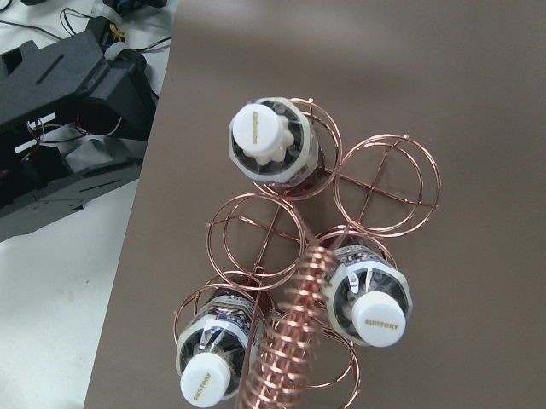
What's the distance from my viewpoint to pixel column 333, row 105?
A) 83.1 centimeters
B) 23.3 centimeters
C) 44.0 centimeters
C) 44.0 centimeters
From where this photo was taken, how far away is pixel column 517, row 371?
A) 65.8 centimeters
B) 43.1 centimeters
B) 43.1 centimeters
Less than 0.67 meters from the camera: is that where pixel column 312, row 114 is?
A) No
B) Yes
B) Yes
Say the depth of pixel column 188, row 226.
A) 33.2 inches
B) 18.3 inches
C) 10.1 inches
B) 18.3 inches
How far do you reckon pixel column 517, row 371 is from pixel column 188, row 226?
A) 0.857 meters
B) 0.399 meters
B) 0.399 meters
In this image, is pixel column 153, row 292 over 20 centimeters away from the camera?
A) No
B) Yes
B) Yes
